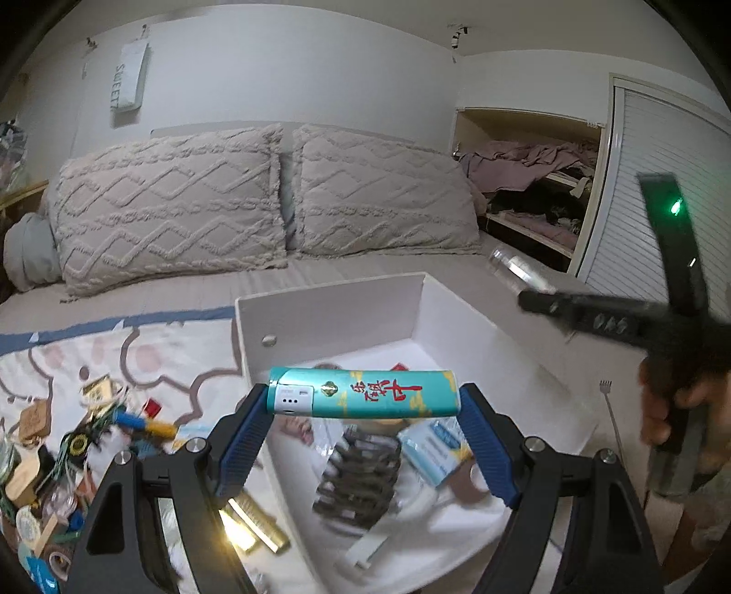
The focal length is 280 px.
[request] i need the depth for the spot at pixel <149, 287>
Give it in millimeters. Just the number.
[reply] 515
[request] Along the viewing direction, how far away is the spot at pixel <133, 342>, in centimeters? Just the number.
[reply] 30.4
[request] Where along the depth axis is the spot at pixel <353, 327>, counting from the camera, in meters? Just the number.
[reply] 0.384
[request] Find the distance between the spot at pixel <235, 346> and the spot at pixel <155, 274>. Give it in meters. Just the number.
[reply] 0.403
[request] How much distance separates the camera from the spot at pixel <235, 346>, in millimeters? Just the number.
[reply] 365
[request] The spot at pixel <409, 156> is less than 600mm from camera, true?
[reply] no
